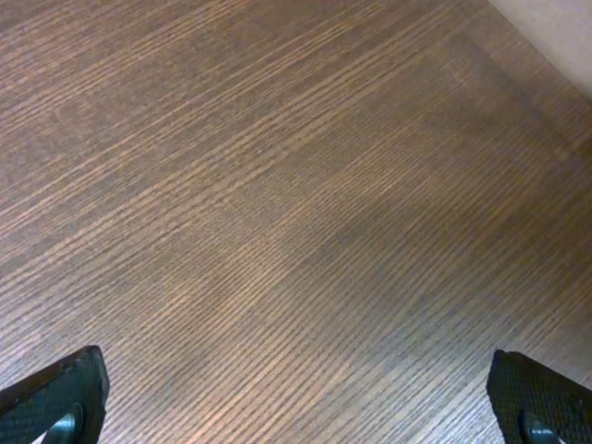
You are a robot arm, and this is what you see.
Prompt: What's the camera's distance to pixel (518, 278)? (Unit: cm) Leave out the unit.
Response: 21.3

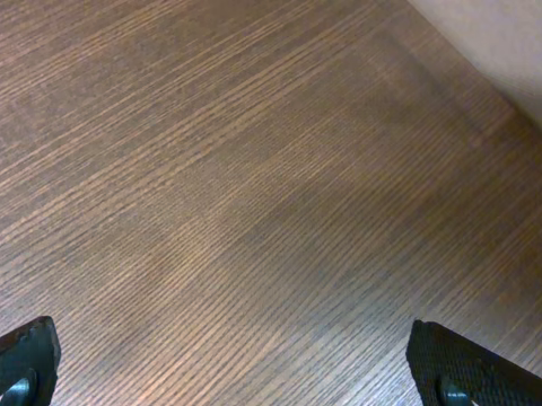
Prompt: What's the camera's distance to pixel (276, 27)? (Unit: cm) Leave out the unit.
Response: 24.7

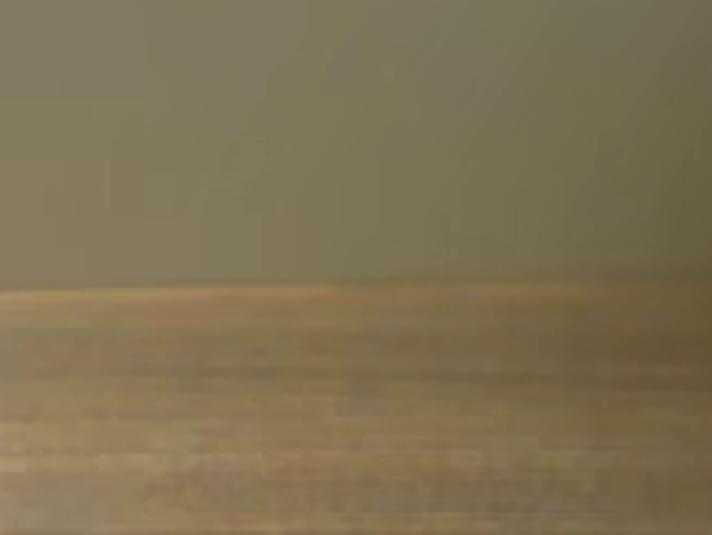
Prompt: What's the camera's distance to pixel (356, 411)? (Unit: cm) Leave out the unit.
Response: 51.1

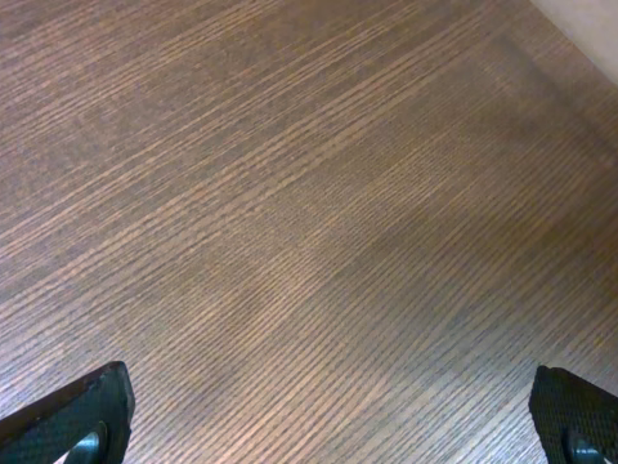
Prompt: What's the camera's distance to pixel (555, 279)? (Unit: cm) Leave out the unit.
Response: 20.8

